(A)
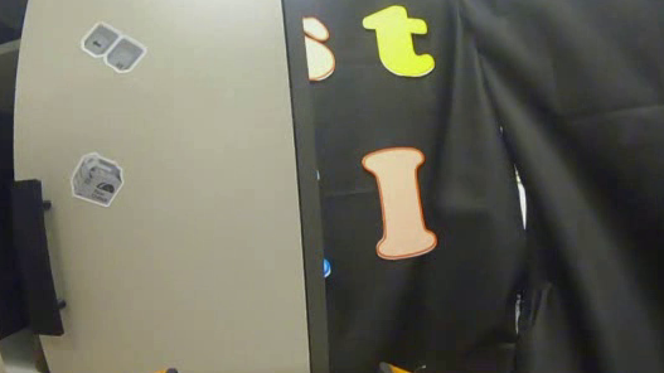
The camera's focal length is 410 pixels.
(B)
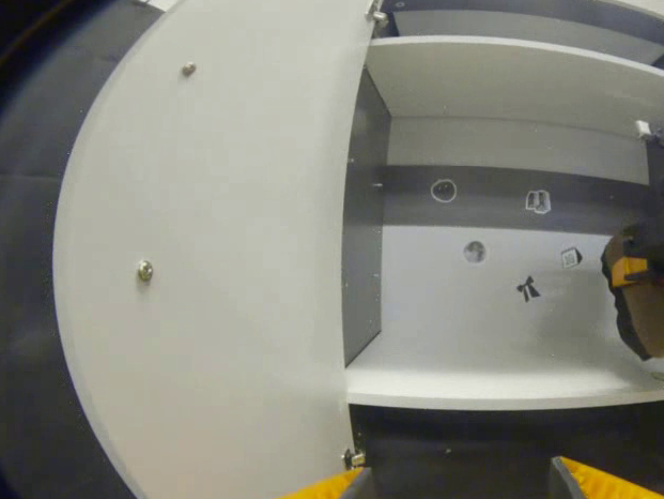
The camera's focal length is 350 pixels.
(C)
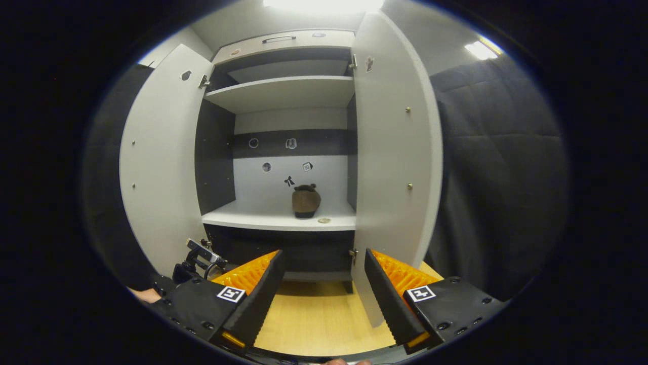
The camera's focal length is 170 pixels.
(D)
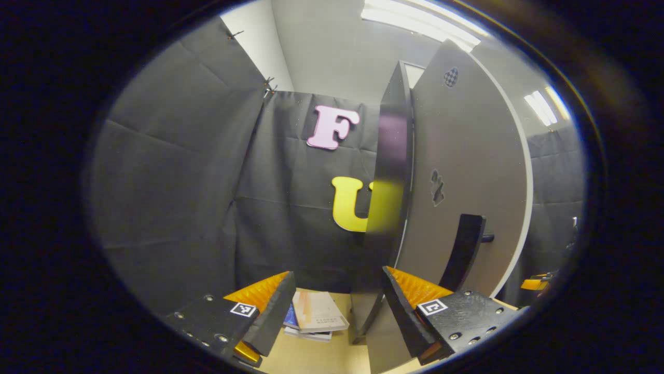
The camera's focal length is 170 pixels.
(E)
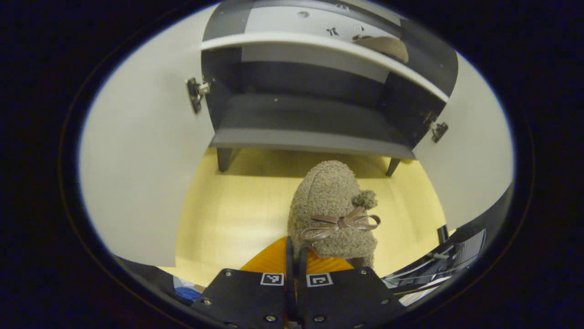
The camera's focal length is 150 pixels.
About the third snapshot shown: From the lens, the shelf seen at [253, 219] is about 42.7 centimeters away.
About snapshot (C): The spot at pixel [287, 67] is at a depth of 45.5 centimeters.
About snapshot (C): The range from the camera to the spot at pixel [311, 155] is 64.4 centimeters.
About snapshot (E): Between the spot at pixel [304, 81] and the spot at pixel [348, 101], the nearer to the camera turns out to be the spot at pixel [304, 81].
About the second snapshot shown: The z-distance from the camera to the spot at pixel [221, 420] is 17.3 centimeters.
